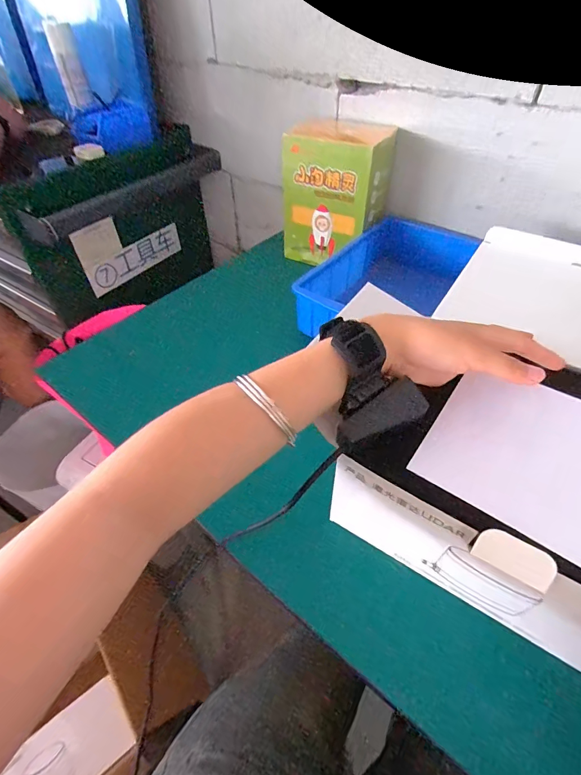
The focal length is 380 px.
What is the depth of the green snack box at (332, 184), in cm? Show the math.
Opposite edges: (318, 120), (318, 265)
Physical size ~ 25.8 cm
Apparent size = 265 - 120 = 145 px
Depth = focal length * physical size / apparent size = 380 * 25.8 / 145 = 67.6 cm
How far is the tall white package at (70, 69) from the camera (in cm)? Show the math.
Opposite edges: (53, 17), (84, 109)
Physical size ~ 19.2 cm
Apparent size = sqrt((84 - 53)**2 + (109 - 17)**2) = 97 px
Depth = focal length * physical size / apparent size = 380 * 19.2 / 97 = 75.2 cm
